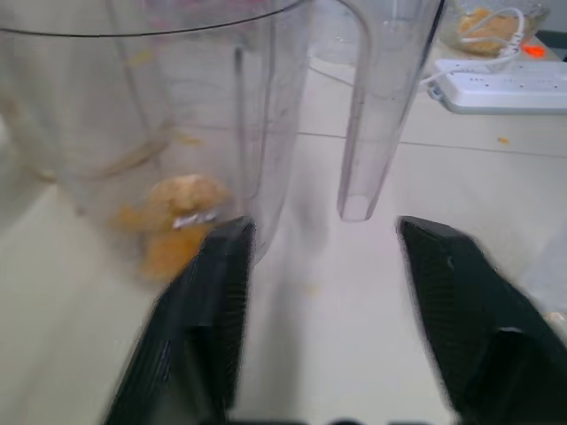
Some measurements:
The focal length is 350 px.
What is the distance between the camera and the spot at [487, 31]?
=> Close to 20.0 in.
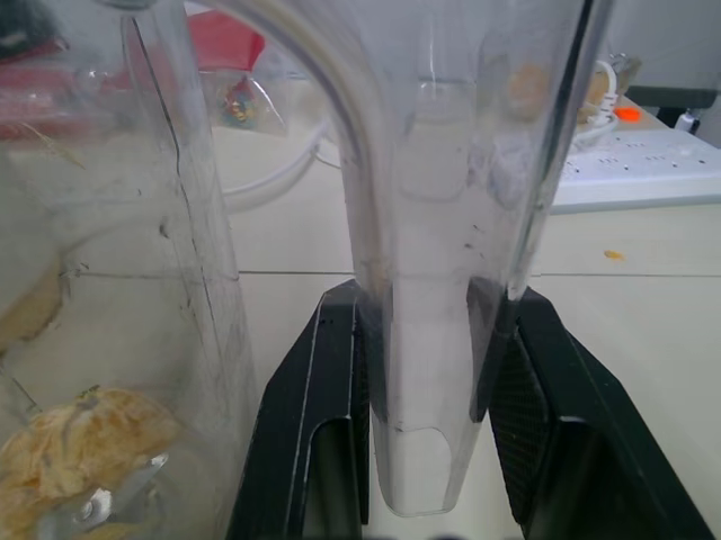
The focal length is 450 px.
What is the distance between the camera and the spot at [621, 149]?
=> Close to 15.3 in.
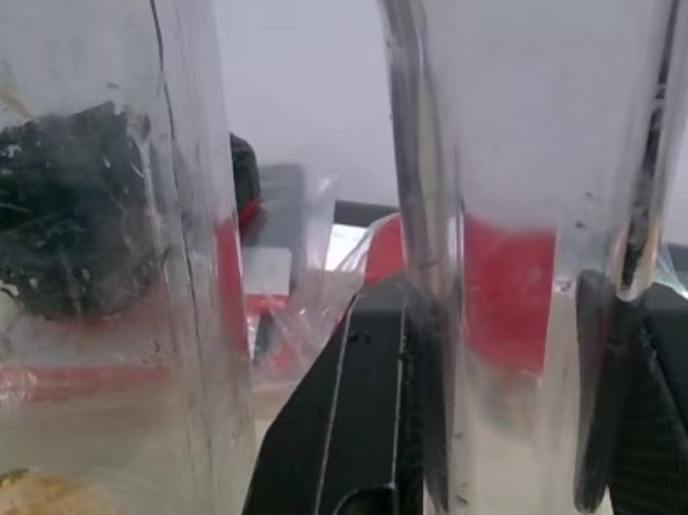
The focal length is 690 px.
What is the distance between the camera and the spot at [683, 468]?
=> Close to 2.4 in.
